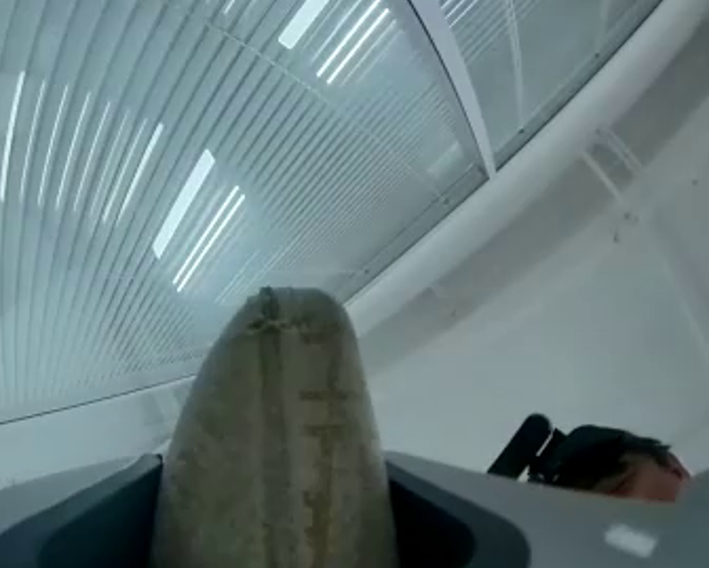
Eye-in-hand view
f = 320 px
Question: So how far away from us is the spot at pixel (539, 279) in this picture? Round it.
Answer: Approximately 199 cm

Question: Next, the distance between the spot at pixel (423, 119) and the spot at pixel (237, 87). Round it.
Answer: Approximately 39 cm

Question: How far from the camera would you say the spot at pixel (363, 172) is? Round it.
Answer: Approximately 61 cm

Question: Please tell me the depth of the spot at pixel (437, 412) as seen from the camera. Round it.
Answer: Approximately 225 cm

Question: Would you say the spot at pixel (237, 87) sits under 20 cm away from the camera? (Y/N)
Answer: N

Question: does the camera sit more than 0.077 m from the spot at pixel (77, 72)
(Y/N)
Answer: Y

